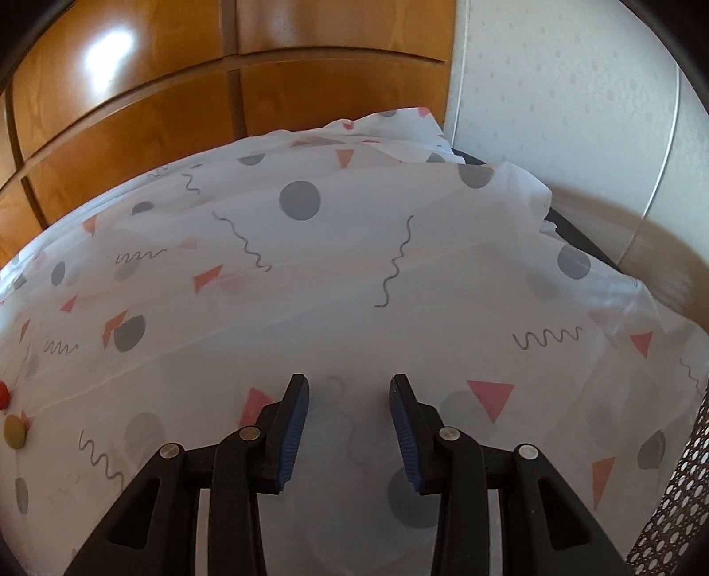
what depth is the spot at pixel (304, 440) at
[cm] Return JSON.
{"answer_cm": 10.9}
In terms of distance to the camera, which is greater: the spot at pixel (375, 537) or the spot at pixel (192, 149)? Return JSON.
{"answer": "spot at pixel (192, 149)"}
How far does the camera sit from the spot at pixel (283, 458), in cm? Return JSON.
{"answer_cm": 6.7}
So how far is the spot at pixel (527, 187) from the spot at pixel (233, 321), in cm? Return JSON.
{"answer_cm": 24.1}
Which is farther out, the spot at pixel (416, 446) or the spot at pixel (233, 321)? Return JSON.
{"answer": "spot at pixel (233, 321)"}
